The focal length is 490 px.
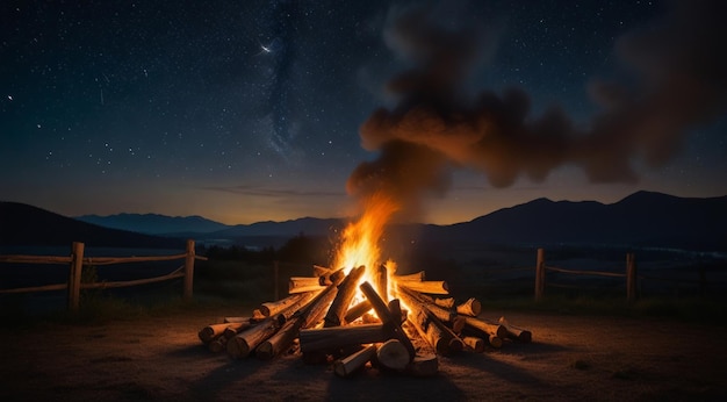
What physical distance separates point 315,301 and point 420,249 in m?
38.1

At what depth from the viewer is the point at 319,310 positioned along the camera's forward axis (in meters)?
8.25

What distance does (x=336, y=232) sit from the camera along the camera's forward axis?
1152 centimetres

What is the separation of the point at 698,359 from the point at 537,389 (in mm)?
3459

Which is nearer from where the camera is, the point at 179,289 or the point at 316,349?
the point at 316,349

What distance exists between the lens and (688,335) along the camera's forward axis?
9.43 metres

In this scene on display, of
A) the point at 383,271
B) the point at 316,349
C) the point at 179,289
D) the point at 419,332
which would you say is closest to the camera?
the point at 316,349

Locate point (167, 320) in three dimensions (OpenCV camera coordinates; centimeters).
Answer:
(-417, 254, 1043)

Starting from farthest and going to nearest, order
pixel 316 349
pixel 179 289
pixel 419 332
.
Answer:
pixel 179 289 > pixel 419 332 > pixel 316 349

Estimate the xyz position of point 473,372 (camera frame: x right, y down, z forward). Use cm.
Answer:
(139, 217, 620)

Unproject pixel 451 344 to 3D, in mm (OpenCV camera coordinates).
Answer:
(1257, 2056, 7012)

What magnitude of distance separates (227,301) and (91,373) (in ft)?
28.6

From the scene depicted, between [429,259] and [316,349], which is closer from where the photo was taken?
[316,349]

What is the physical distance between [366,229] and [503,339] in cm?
426

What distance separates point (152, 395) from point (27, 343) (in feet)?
12.4

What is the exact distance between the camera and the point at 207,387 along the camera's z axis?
5.43m

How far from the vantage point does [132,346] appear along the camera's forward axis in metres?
7.48

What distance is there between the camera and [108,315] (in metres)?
9.75

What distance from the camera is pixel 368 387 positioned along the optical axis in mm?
5520

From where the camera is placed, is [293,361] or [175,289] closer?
[293,361]

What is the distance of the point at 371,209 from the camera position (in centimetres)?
1272

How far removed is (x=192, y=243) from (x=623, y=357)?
34.3 ft

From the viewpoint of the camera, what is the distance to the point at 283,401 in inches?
196
